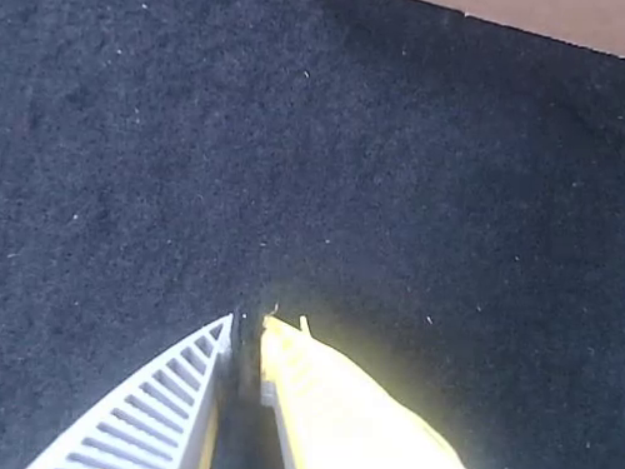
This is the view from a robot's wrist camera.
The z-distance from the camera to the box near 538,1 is 14.6 cm.
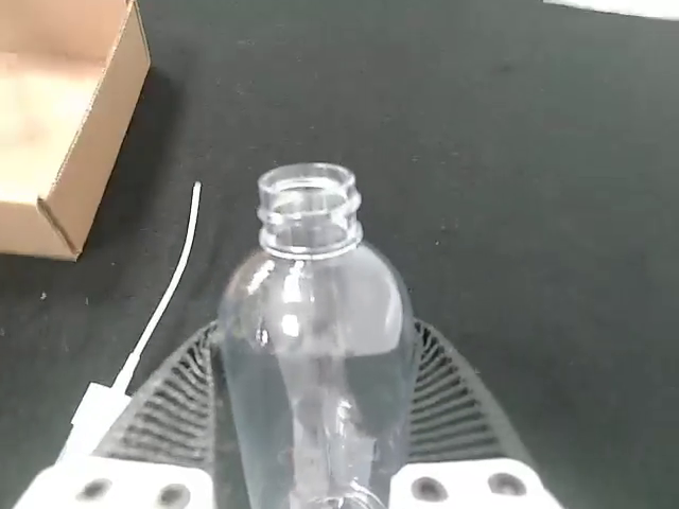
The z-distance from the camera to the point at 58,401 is 21.5 cm.
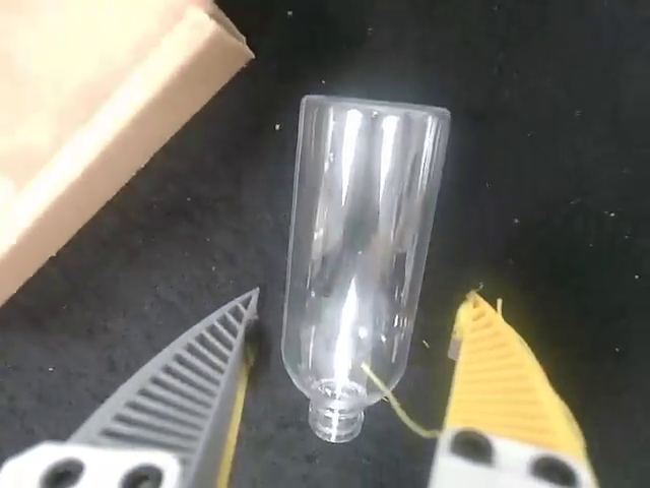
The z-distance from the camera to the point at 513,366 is 9.9 cm.
